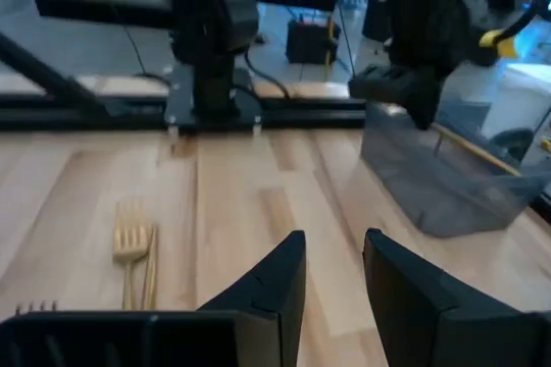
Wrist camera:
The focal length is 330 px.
Counting only the direction the gripper points, the grey bin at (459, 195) is ahead of the jaw tips by 0.187 m.
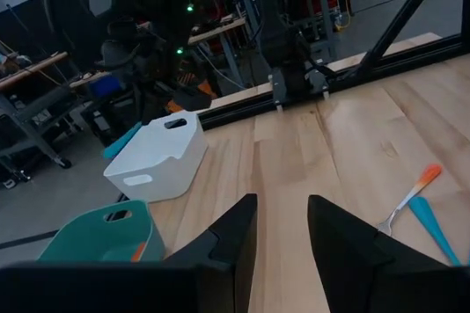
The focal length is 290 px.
Counting only the direction the gripper points, the teal-blue handle at (421, 207) is ahead of the jaw tips by 0.196 m.
